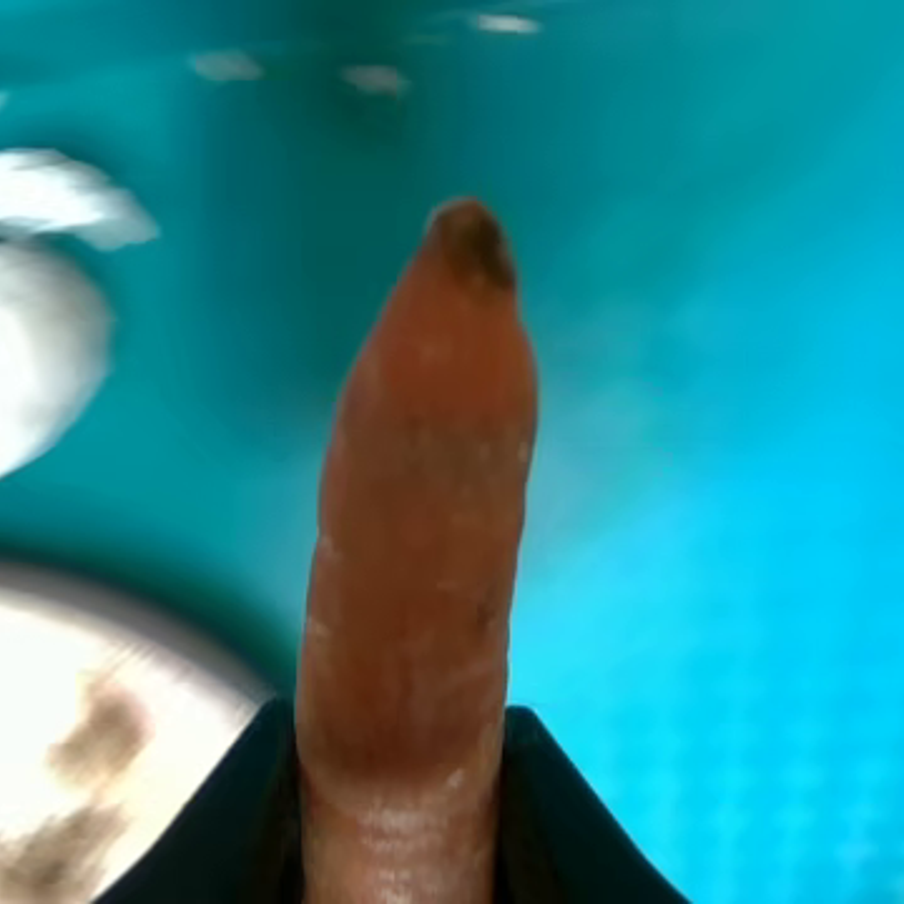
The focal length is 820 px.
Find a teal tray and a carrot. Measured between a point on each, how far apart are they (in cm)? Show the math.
Teal tray: at (844, 199), depth ~ 14.0 cm
Carrot: at (428, 463), depth ~ 7.1 cm
Offset in the image plane ~ 8.7 cm
Depth offset = 14.0 - 7.1 = 6.9 cm
Straight-line distance = sqrt(offset in the image plane**2 + depth offset**2) = sqrt(8.7**2 + 6.9**2) = 11.1 cm
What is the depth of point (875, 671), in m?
0.20
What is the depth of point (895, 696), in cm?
19.8
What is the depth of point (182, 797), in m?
0.23
